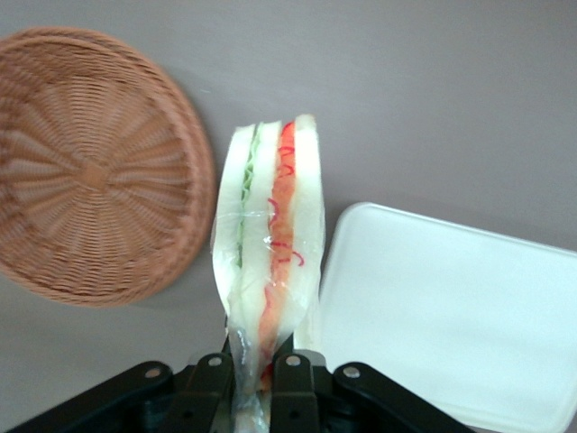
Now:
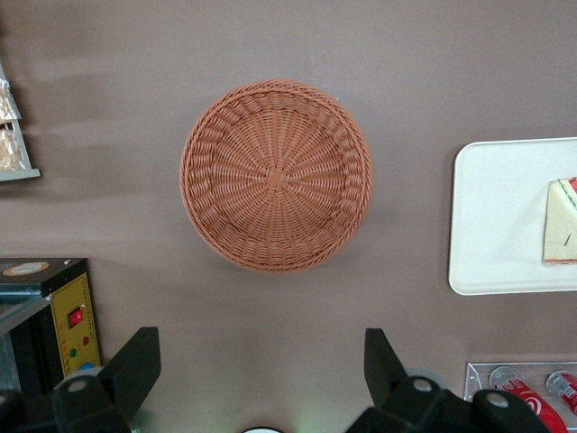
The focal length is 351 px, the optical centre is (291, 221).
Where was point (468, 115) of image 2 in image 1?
[373, 164]
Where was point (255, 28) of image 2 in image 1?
out of view
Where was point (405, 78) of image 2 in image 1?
[301, 90]
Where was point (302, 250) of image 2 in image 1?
[110, 279]
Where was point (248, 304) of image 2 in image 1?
[34, 327]
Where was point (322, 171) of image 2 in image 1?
[158, 183]
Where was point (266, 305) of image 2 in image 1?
[58, 334]
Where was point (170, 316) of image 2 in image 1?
out of view
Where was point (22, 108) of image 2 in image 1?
out of view
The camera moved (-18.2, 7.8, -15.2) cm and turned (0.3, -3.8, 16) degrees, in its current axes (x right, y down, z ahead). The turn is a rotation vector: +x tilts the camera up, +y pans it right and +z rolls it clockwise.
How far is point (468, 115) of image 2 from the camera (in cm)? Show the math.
Same point in image 1: (373, 164)
Lens distortion: small
Corrected for the turn = (373, 164) rotated by (-0.3, 3.8, -16) degrees = (378, 141)
Parallax in x = 378 - 468 = -90 px
Pixels from centre = 378 - 291 = 87 px
Depth = (focal length * move right - pixels from centre * move ahead) / parallax = (351 * (-18.2) - 87 * (-15.2)) / (-90) = (-6388.2 - (-1322.4)) / (-90) = -5065.8 / (-90) = 56.3 cm
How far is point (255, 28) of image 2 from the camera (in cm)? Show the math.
Same point in image 1: out of view, so can't triangulate
Depth by eye: about 53.2 cm
